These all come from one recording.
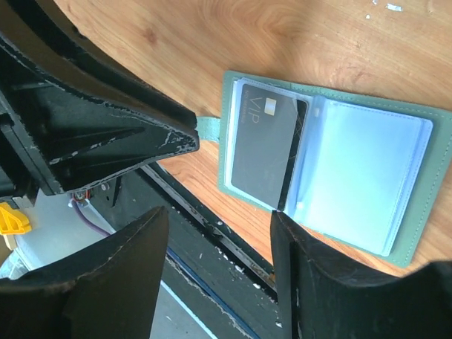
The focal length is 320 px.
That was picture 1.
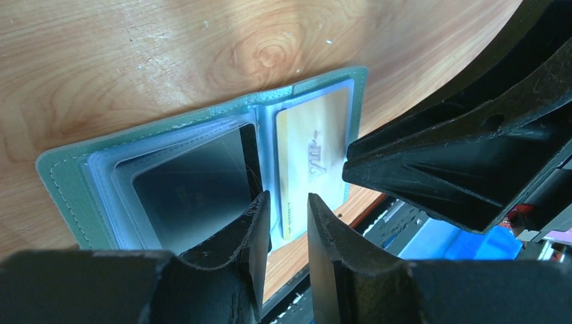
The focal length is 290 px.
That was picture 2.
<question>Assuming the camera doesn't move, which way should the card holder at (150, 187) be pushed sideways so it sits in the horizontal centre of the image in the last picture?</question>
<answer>Right</answer>
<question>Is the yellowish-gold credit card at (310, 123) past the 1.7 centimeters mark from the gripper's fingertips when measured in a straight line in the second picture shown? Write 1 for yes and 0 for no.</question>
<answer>1</answer>
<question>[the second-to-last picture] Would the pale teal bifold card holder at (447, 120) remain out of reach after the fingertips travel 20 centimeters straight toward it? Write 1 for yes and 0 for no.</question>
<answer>0</answer>
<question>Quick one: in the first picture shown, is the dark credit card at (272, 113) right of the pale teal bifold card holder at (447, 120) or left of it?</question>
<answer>Left</answer>
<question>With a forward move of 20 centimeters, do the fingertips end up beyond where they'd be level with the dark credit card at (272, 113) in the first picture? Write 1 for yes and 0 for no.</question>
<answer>1</answer>
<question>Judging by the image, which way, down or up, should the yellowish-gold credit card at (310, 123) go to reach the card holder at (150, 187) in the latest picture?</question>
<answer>Down</answer>
